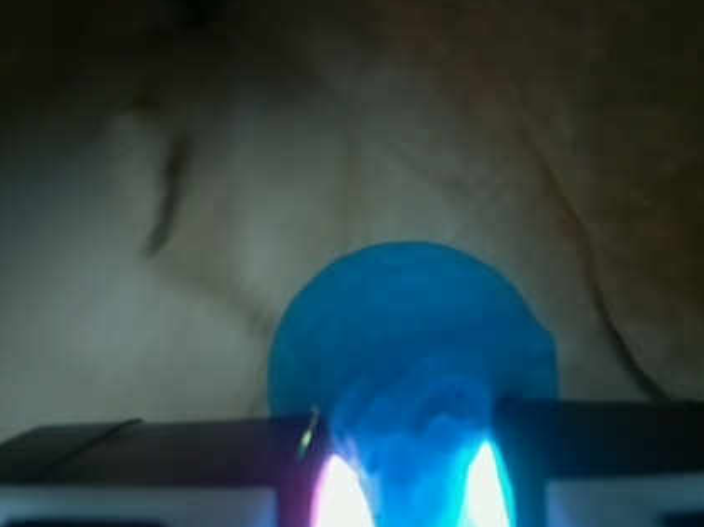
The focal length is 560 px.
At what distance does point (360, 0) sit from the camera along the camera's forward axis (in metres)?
0.118

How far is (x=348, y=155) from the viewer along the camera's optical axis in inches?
5.16

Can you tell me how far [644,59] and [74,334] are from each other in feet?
0.404

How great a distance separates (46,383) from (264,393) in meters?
0.047

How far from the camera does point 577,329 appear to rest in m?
0.132

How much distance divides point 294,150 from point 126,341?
57mm

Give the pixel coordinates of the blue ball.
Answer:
(407,326)

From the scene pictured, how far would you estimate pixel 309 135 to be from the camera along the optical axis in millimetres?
131

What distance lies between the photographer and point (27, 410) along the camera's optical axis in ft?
0.389

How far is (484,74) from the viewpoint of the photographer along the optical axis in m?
0.115

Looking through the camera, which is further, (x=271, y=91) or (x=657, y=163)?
(x=271, y=91)

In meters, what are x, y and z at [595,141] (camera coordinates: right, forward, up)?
(0.045, 0.100, 0.023)

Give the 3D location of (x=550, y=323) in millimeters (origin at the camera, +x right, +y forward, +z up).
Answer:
(48, 133, -15)

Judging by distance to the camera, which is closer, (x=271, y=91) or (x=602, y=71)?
(x=602, y=71)

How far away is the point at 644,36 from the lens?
0.081 metres

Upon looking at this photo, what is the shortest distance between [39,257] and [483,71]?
104mm

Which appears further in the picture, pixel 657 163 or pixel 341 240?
pixel 341 240

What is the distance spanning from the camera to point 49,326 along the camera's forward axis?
12.1cm
